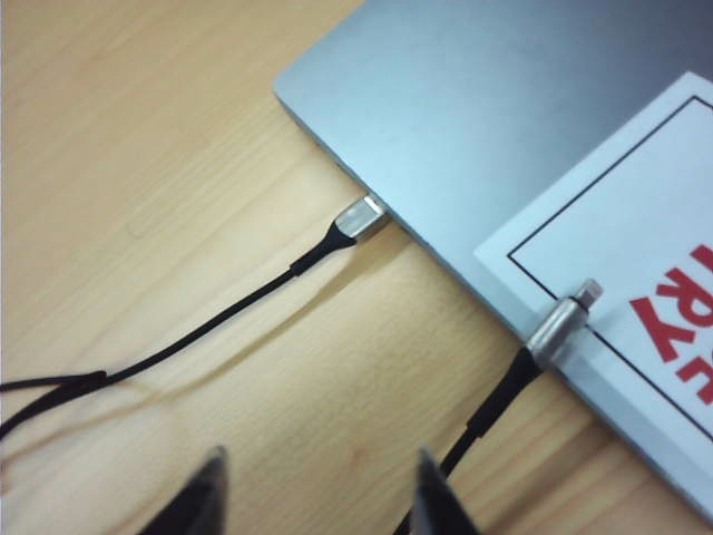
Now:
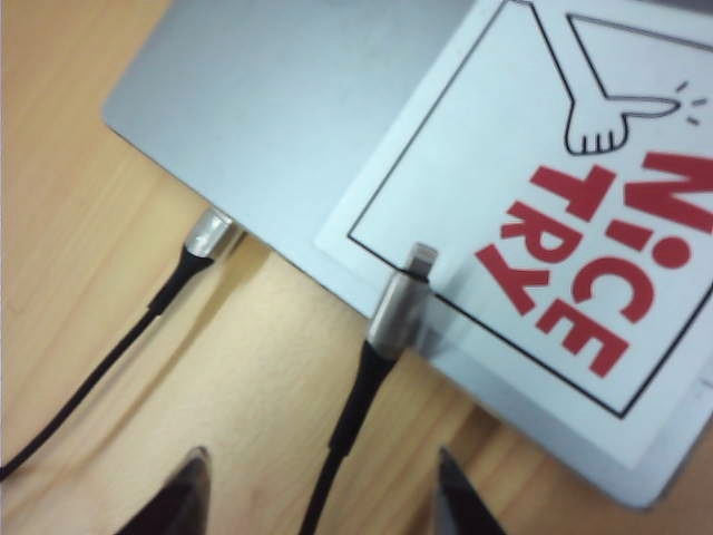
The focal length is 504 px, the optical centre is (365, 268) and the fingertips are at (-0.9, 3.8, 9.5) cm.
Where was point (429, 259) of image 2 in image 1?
[594, 295]
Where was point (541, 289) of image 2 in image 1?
[685, 345]
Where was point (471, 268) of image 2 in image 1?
[624, 312]
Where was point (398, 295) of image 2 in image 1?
[564, 318]
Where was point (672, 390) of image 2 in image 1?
out of view
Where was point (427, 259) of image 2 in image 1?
[593, 294]
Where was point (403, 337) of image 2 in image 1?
[557, 354]
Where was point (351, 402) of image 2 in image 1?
[496, 396]
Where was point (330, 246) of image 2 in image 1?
[489, 260]
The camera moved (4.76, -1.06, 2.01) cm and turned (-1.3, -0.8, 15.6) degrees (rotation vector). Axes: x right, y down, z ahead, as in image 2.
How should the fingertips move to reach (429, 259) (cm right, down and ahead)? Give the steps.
Same point in image 1: (594, 295)
Lens distortion: small
Without the rotation = (594, 295) rotated by (1.3, 0.8, -15.6) degrees = (600, 220)
Shift in x = 600 − 429 = 171 px
Pixels from centre = 600 − 365 = 235 px
Depth = (focal length × move right − pixels from centre × move ahead) / shift = (504 × 4.76 − 235 × 2.01) / 171 = (2399.04 − 472.35) / 171 = 1926.69 / 171 = 11.3 cm
Right of the camera = (x − centre x) × depth / focal length = (429 − 365) × 11.3 / 504 = 1.4 cm
Down from the camera = (y − centre y) × depth / focal length = (259 − 268) × 11.3 / 504 = -0.2 cm
From the fingertips = (right, down, depth) − fingertips = (1.4, -0.2, 11.3) − (-0.9, 3.8, 9.5) = (2.3, -4.0, 1.8) cm
Would the fingertips close on that exact spot? no
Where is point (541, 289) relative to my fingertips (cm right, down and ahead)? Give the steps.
Same point in image 1: (685, 345)
Lens distortion: small
Without the rotation = (685, 345) rotated by (1.3, 0.8, -15.6) degrees = (702, 244)
Shift in x = 702 − 541 = 161 px
Pixels from centre = 702 − 365 = 337 px
Depth = (focal length × move right − pixels from centre × move ahead) / shift = (504 × 4.76 − 337 × 2.01) / 161 = (2399.04 − 677.37) / 161 = 1721.67 / 161 = 10.7 cm
Right of the camera = (x − centre x) × depth / focal length = (541 − 365) × 10.7 / 504 = 3.7 cm
Down from the camera = (y − centre y) × depth / focal length = (289 − 268) × 10.7 / 504 = 0.4 cm
From the fingertips = (right, down, depth) − fingertips = (3.7, 0.4, 10.7) − (-0.9, 3.8, 9.5) = (4.6, -3.4, 1.2) cm
Would the fingertips close on that exact spot? no
